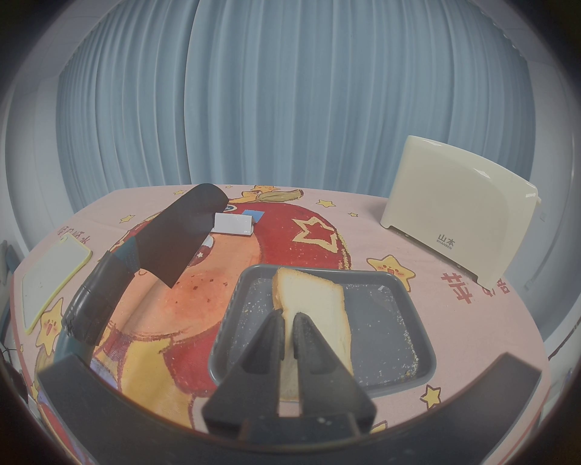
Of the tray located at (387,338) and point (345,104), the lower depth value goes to the tray located at (387,338).
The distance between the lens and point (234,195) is 34.8 cm.
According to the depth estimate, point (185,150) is 81.4 cm from the camera.
